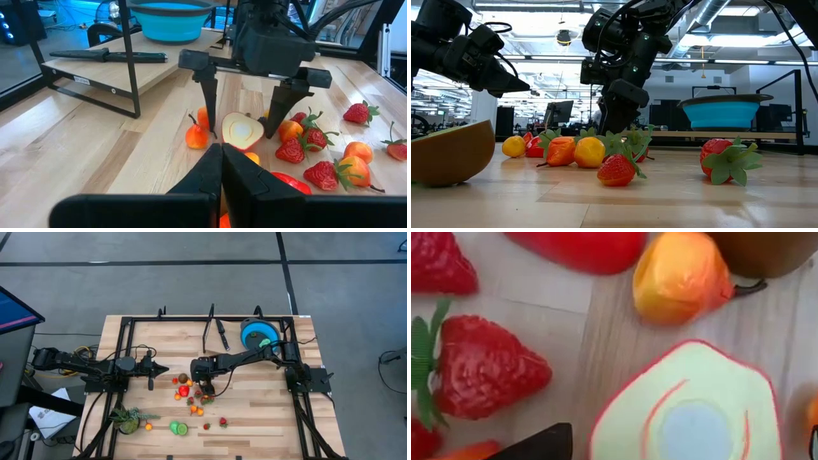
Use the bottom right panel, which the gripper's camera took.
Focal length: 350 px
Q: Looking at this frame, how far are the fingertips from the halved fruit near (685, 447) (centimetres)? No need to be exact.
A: approx. 1 cm
